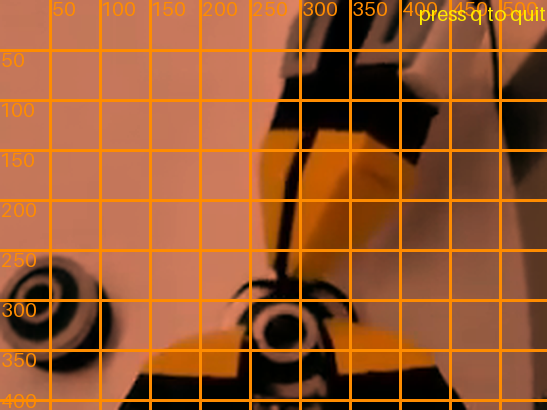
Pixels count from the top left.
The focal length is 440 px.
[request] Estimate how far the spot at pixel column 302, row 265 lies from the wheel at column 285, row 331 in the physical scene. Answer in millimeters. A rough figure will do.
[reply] They're about 21 mm apart.
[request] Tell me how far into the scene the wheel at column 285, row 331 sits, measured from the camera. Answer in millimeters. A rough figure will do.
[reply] It's roughly 131 mm from the lens.
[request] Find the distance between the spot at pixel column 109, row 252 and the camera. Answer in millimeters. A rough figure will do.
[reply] 175 mm, roughly.
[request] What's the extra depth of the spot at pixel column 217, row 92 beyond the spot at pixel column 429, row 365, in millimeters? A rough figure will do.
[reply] I'd say 145 mm.
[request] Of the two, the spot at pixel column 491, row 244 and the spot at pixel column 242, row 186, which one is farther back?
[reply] The spot at pixel column 242, row 186 sits farther back.
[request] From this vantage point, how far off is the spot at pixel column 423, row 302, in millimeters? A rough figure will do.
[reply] Roughly 151 mm.
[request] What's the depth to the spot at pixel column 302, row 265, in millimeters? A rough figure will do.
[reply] It's 131 mm away.
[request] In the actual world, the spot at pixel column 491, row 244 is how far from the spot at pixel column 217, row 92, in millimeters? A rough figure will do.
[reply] It's about 160 mm.
